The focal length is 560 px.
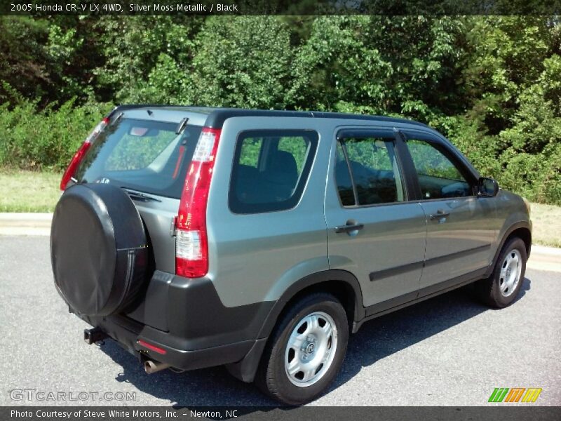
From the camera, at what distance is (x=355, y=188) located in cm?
386

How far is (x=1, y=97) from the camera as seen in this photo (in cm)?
1728

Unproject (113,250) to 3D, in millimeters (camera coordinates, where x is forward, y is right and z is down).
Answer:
(2996, -885, 214)

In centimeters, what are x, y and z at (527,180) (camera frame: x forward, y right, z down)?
(1264, 554, -67)

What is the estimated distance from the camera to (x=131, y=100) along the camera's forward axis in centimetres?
1688

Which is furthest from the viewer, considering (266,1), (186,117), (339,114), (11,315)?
(266,1)

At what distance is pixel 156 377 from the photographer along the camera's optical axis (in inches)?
155

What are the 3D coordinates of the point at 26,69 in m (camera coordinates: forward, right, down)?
(17.77, -7.99, -4.45)

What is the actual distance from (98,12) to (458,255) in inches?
704

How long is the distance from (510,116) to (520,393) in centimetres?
1501

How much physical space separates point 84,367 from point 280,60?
11.9 meters

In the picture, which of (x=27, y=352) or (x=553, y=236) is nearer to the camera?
(x=27, y=352)

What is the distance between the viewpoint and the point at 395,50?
1594cm

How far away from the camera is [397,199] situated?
13.8 ft

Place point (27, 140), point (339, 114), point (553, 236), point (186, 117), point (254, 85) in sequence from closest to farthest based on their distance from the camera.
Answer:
point (186, 117) → point (339, 114) → point (553, 236) → point (27, 140) → point (254, 85)

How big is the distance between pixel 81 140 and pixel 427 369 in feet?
34.7

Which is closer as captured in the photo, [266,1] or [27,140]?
[27,140]

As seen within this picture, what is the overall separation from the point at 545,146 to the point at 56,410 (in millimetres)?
13983

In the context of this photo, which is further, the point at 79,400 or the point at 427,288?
the point at 427,288

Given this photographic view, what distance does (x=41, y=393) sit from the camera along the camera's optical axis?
3.64 meters

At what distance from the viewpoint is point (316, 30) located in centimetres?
1570

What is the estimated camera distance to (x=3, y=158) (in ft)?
38.9

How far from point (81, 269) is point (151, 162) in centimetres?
88
